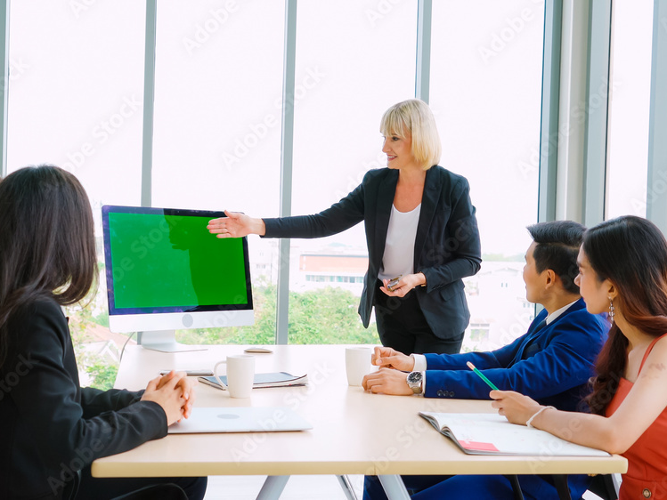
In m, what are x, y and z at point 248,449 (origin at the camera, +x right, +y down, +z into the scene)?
(-0.15, 0.36, 1.11)

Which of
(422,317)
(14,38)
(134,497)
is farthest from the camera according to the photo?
(14,38)

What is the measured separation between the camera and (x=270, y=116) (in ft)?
12.5

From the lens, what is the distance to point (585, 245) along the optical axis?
155 cm

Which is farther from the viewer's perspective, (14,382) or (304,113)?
(304,113)

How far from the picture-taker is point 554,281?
1750 millimetres

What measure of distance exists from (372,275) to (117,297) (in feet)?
3.47

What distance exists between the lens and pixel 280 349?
2390mm

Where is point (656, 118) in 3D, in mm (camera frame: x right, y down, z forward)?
(1596, -649, 3091)

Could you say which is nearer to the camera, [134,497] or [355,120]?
[134,497]

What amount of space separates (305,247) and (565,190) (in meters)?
1.67

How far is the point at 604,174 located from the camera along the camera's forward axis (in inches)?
148

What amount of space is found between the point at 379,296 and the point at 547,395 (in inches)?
43.5

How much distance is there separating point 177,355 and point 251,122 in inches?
77.8

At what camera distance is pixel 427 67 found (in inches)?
155

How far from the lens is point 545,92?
4062 millimetres

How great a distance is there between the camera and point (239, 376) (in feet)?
5.01

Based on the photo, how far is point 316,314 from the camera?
3909 millimetres

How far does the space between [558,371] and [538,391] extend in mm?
72

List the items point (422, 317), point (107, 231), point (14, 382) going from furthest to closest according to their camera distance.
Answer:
point (422, 317) → point (107, 231) → point (14, 382)

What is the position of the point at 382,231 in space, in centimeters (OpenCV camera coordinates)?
(21, -8, 262)

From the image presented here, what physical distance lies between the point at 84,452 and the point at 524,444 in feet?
2.62
